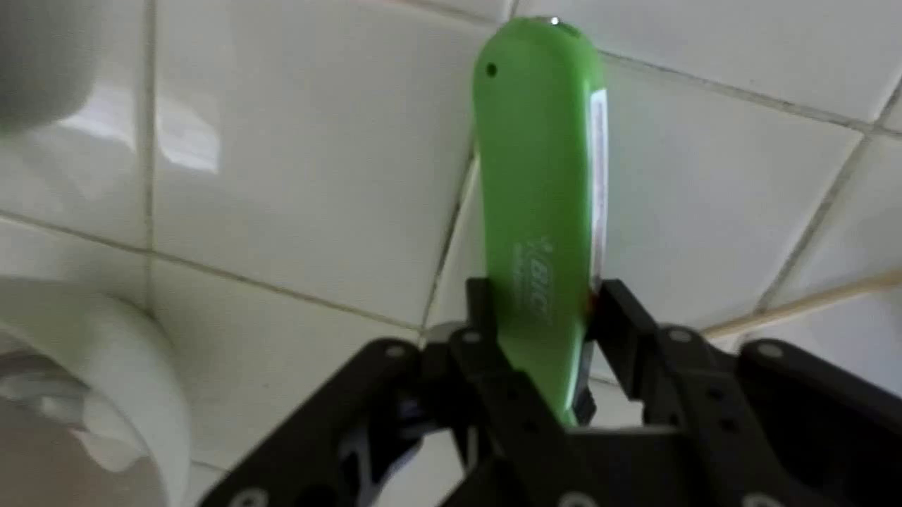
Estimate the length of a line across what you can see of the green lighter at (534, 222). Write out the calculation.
Physical span ≈ 3.6 cm
Edges: (484, 224), (605, 220)
Apparent span = √((605 − 484)² + (224 − 220)²) = 121 px
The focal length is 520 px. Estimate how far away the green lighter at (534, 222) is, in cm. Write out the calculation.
Depth = focal length × physical span ÷ apparent span = 520 × 3.6 ÷ 121 = 15.5 cm
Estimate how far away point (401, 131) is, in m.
0.17
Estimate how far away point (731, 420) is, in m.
0.09
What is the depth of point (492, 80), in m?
0.14
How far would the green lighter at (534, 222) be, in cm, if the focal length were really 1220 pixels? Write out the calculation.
Depth = focal length × physical span ÷ apparent span = 1220 × 3.6 ÷ 121 = 36.3 cm
